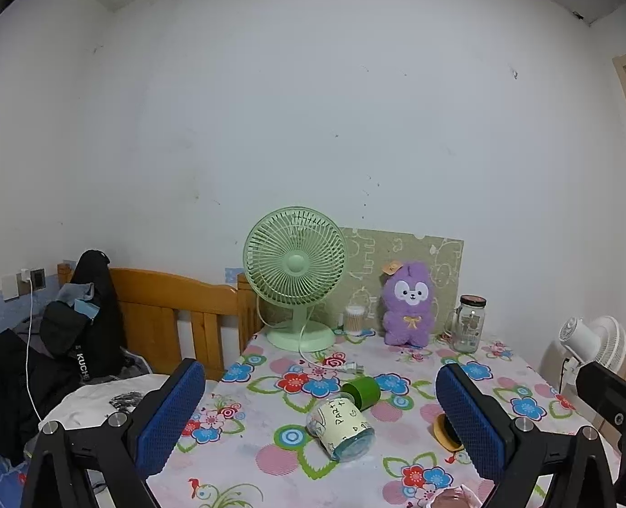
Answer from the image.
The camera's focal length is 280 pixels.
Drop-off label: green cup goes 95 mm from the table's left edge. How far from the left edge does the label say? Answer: The label says 95 mm.
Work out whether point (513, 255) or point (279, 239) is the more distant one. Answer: Point (513, 255).
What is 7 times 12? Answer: It's 84
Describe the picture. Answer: Two black gripper jaws with blue pads reach over a table holding a fan, a plush toy, a glass jar and other items, with a wooden headboard and a white wall behind.
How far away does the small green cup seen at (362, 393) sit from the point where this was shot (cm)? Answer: 38.7 cm.
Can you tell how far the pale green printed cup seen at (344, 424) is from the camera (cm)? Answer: 28.9 cm.
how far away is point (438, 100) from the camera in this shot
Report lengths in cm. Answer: 68.8 cm.
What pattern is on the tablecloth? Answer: It has a colourful pattern of flowers, leaves and dots on white.
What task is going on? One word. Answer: Unclear
